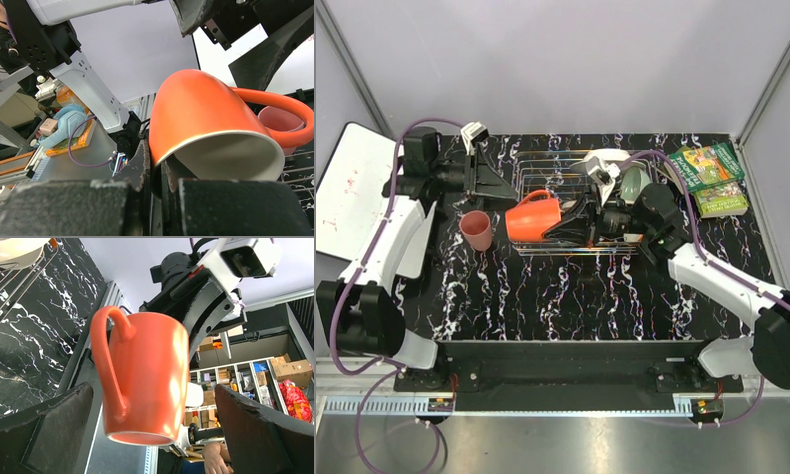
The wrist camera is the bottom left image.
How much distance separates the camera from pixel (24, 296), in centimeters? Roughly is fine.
Estimated at 45 cm.

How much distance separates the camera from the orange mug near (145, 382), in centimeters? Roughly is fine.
Estimated at 16 cm.

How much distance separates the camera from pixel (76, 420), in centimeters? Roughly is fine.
Estimated at 12 cm.

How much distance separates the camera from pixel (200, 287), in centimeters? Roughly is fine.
Estimated at 23 cm.

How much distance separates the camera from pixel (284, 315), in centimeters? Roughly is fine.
Estimated at 96 cm.

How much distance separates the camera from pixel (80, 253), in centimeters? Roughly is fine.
Estimated at 68 cm.

